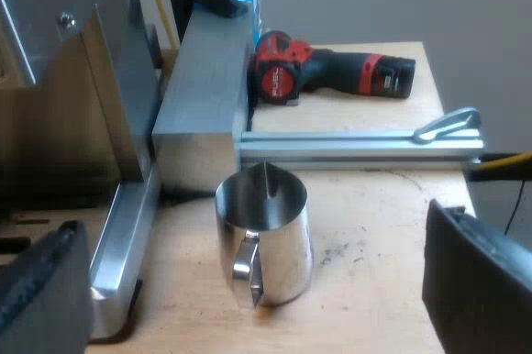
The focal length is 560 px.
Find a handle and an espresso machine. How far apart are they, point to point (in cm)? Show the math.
Handle: pixel (248, 278), depth ≈ 38.5 cm
Espresso machine: pixel (51, 82), depth ≈ 45.6 cm
Difference across the image ≈ 21.3 cm
Depth difference = 45.6 - 38.5 = 7.1 cm
Straight-line distance = √(difference across the image² + depth difference²) = √(21.3² + 7.1²) = 22.5 cm
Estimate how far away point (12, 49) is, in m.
0.314
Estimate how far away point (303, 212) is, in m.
0.414
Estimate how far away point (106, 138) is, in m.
0.483
